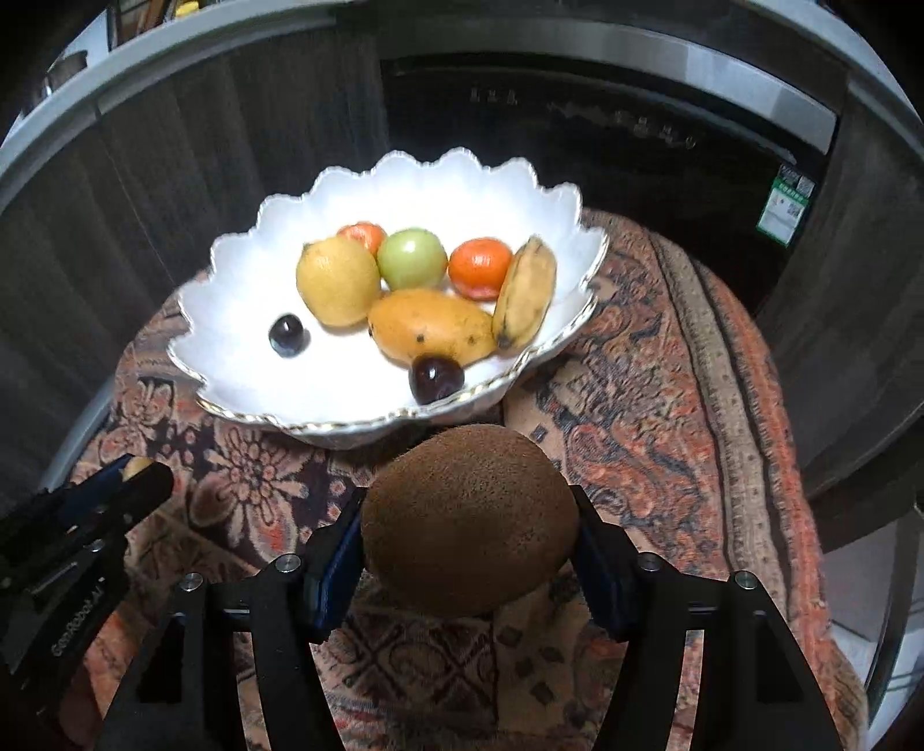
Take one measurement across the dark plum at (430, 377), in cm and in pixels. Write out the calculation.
True span ≈ 2.6 cm
Endpoints: (410, 385), (460, 366)
Apparent span = √((460 − 410)² + (385 − 366)²) = 53 px
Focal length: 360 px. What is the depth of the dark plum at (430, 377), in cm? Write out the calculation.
Depth = focal length × true span ÷ apparent span = 360 × 2.6 ÷ 53 = 17.7 cm
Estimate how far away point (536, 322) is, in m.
0.184
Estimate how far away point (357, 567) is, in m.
0.087
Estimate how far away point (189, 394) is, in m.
0.213
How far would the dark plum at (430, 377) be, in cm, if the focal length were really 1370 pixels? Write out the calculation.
Depth = focal length × true span ÷ apparent span = 1370 × 2.6 ÷ 53 = 67.2 cm
